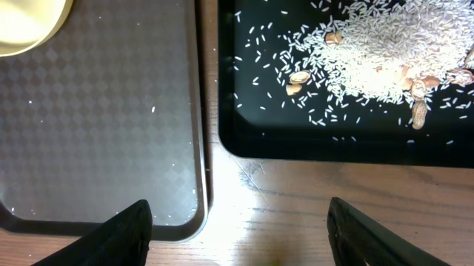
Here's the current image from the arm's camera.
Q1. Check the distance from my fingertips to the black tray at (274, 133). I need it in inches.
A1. About 6.7 inches.

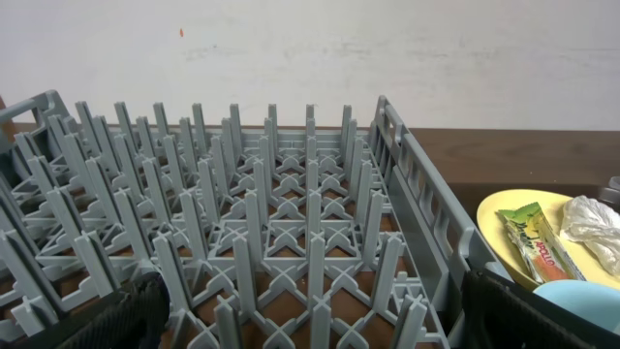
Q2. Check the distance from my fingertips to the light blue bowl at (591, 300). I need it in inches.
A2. About 9.8 inches.

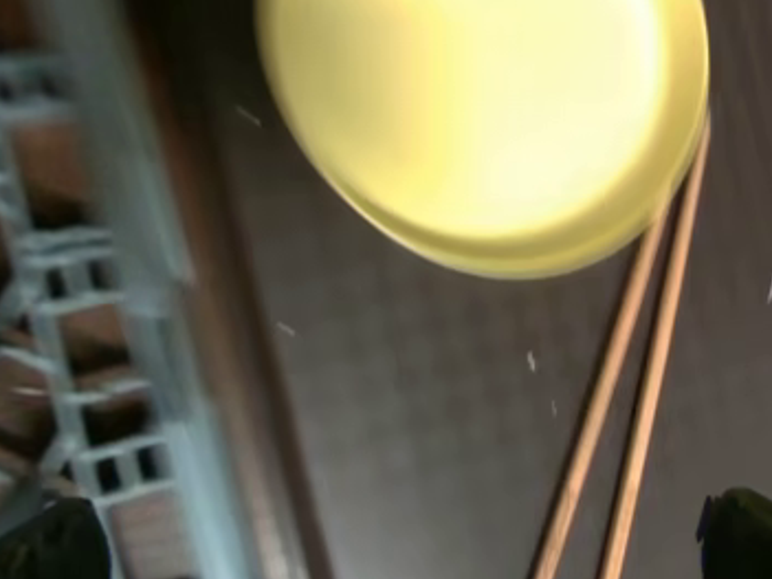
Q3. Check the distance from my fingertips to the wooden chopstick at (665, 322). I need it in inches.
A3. About 9.9 inches.

